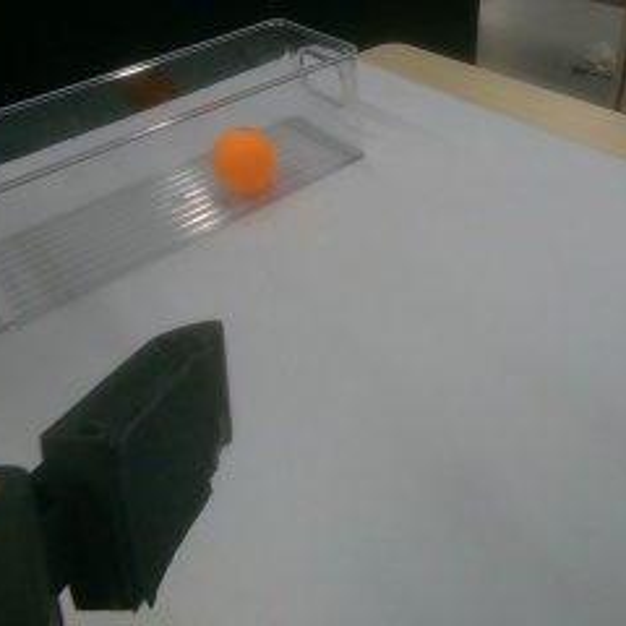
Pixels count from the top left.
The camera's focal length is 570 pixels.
Q: Give an estimate of the distance between the ball at (243, 160) and the tray at (9, 280). A rough figure will do.
A: 15 cm
Q: narrower than 8 cm, the ball? Yes or no?
A: yes
